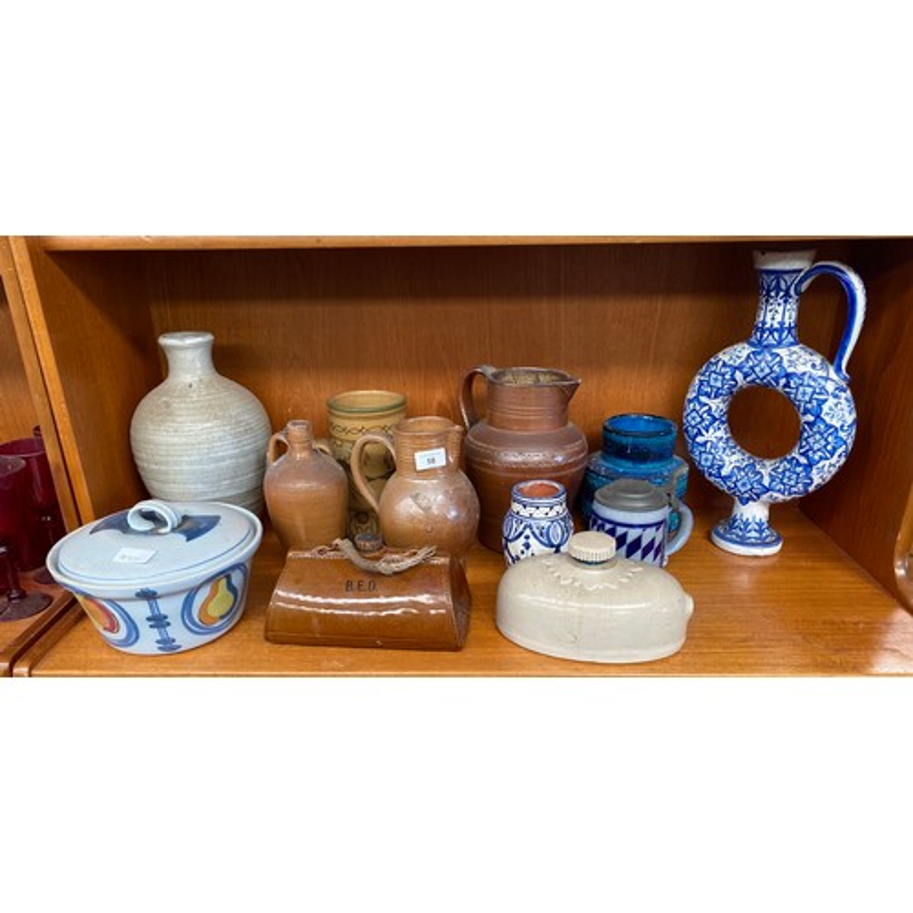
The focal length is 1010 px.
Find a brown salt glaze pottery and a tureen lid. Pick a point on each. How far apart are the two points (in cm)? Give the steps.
Brown salt glaze pottery: pixel (369, 603), depth ≈ 123.4 cm
Tureen lid: pixel (156, 545), depth ≈ 122.6 cm
Gap in the image plane ≈ 26.8 cm
Depth gap = 123.4 - 122.6 = 0.8 cm
Total distance = √(gap in the image plane² + depth gap²) = √(26.8² + 0.8²) = 26.8 cm
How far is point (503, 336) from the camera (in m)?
1.55
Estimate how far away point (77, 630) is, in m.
1.30
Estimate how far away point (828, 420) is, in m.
1.34
